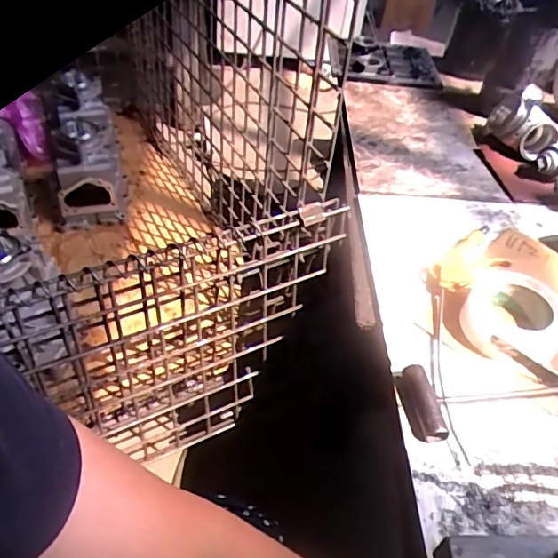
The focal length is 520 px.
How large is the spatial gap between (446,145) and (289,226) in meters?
0.437

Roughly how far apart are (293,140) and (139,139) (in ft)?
2.335

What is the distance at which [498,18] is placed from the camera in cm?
113.1

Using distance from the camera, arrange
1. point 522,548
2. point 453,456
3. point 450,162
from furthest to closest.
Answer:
point 450,162 > point 453,456 > point 522,548

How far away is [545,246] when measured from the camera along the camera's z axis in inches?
31.14

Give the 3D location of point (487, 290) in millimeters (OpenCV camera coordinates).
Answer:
(274, 15, 689)

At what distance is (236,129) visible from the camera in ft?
3.149

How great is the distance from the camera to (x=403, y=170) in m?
0.900

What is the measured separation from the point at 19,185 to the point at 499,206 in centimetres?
94.9

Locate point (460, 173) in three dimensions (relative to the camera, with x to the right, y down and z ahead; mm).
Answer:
(323, -187, 933)

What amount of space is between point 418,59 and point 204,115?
526 millimetres

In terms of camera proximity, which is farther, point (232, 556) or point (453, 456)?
point (453, 456)

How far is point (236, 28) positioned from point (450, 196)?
43.1cm

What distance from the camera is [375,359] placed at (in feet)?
3.102

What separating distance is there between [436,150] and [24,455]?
2.955ft

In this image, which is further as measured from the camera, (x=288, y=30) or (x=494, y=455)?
(x=288, y=30)

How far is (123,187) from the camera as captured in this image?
4.043ft

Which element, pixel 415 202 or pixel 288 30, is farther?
pixel 415 202

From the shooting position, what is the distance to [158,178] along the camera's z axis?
1.315 metres

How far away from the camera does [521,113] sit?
3.150 ft

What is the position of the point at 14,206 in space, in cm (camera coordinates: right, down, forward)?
(-52.1, -14.3, 103.4)

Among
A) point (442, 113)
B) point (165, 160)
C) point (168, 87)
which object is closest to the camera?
point (442, 113)

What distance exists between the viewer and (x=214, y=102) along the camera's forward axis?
102.1 cm
